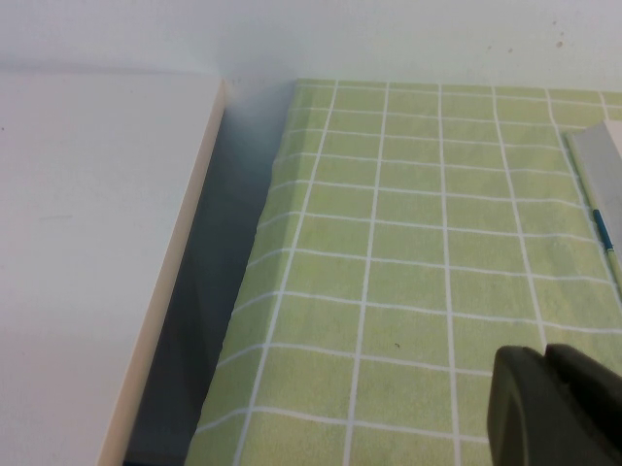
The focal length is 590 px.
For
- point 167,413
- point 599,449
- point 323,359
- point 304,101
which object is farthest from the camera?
point 167,413

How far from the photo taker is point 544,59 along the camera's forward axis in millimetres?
503

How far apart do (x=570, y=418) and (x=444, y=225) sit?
0.299 metres

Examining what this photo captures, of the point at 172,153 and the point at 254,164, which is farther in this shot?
the point at 254,164

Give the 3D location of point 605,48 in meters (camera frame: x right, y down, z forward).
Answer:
(0.249, -0.162, 0.493)

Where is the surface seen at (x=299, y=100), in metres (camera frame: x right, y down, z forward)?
(-0.006, -0.121, 0.502)

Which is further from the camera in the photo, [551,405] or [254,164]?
[254,164]

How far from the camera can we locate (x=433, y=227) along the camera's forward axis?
1.225ft

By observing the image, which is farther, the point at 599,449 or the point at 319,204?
the point at 319,204

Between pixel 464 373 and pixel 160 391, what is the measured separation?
609mm

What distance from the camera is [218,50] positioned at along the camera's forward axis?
52.0 cm

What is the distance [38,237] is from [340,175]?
20.2cm

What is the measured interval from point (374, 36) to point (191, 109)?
0.166 m

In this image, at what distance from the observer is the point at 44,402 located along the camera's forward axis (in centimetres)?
27.9

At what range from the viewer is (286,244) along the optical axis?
359 millimetres

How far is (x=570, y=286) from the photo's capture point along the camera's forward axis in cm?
33.4

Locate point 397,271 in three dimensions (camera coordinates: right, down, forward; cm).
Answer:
(5.2, 1.7, 34.2)

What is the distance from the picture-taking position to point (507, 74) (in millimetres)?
513

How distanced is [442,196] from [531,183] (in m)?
0.065

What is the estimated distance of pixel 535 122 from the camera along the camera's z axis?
475mm

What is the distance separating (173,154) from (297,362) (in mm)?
221

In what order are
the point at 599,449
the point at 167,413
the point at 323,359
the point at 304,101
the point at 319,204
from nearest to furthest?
1. the point at 599,449
2. the point at 323,359
3. the point at 319,204
4. the point at 304,101
5. the point at 167,413

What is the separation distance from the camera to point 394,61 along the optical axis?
0.513 metres
